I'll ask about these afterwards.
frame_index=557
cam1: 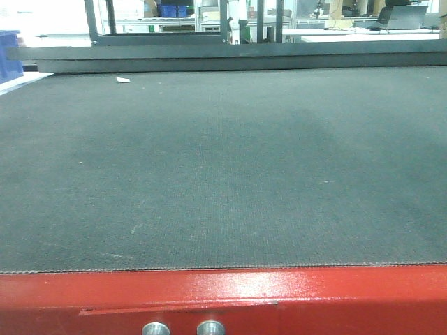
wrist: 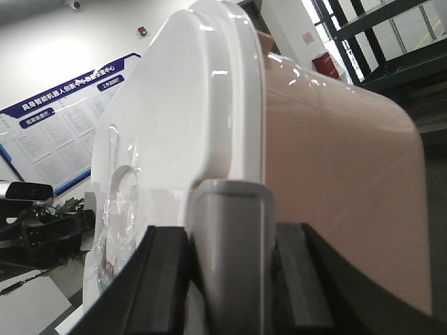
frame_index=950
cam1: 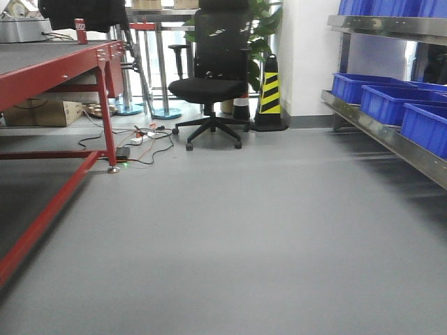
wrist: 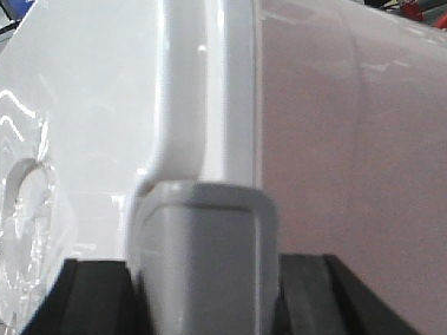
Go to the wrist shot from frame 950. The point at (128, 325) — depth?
Roughly 9.3cm
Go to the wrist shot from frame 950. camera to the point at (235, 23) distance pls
Roughly 10.3cm
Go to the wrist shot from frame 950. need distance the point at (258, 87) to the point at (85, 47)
Roughly 5.4cm
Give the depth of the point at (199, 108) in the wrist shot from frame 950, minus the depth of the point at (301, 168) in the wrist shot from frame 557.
-6.1cm
